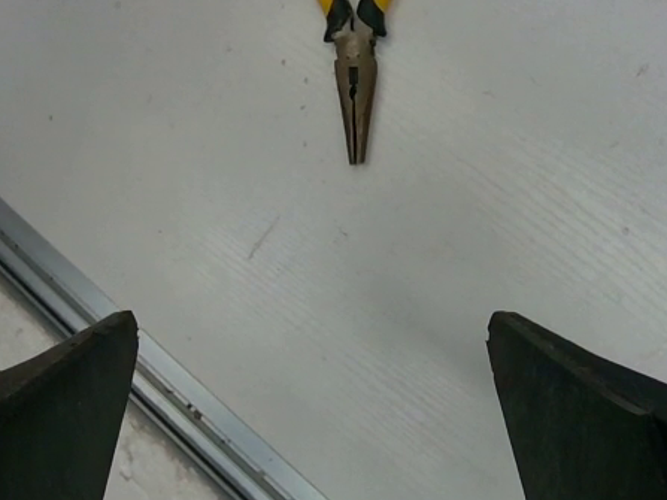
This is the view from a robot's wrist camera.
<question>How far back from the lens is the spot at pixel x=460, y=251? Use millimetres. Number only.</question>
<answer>297</answer>
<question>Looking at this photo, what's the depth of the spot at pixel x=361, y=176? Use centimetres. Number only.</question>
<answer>31.2</answer>
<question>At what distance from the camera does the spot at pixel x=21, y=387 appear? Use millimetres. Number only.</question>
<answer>95</answer>
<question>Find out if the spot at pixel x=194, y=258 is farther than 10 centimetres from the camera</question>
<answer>Yes.</answer>
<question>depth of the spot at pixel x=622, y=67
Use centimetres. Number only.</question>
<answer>28.3</answer>
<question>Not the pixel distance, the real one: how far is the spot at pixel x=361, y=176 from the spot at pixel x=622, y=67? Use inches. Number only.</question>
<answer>5.4</answer>
